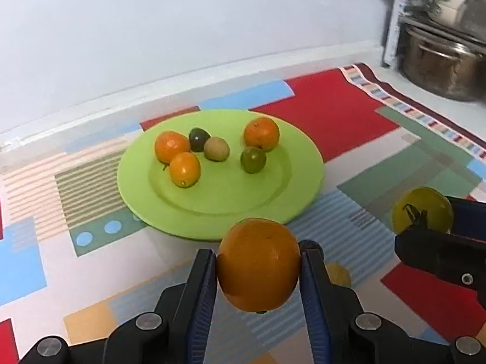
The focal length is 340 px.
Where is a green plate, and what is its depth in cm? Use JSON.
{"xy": [294, 193], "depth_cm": 32.6}
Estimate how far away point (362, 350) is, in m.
0.07
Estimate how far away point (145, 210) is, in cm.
29.6
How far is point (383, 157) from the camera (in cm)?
40.5
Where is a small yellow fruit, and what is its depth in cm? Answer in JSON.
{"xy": [339, 273], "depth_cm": 24.4}
